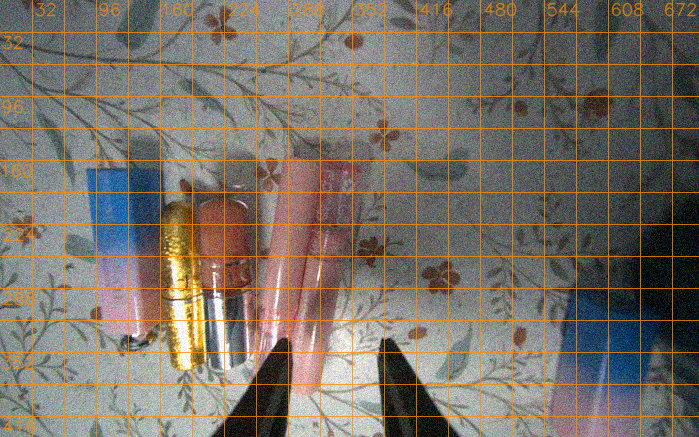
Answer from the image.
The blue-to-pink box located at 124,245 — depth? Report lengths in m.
0.104 metres

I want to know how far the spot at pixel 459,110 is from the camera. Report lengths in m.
0.105 metres

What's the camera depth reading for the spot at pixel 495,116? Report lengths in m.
0.104 metres

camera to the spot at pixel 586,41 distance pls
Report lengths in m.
0.098 metres

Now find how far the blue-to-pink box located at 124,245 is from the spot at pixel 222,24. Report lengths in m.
0.098 metres

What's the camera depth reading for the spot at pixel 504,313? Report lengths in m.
0.118 metres

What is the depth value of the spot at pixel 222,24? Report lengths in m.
0.106 metres

